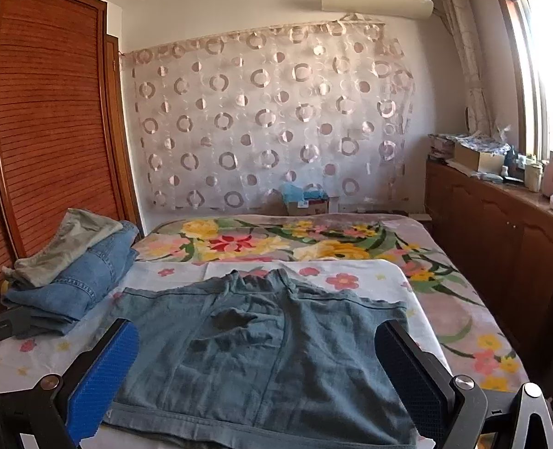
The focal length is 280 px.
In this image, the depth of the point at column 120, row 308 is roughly 38 cm.
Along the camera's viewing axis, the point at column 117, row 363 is 9 cm out.
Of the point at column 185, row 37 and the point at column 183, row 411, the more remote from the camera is the point at column 185, row 37.
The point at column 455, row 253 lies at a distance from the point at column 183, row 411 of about 184 cm.
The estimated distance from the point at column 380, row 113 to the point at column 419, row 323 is 194 cm.
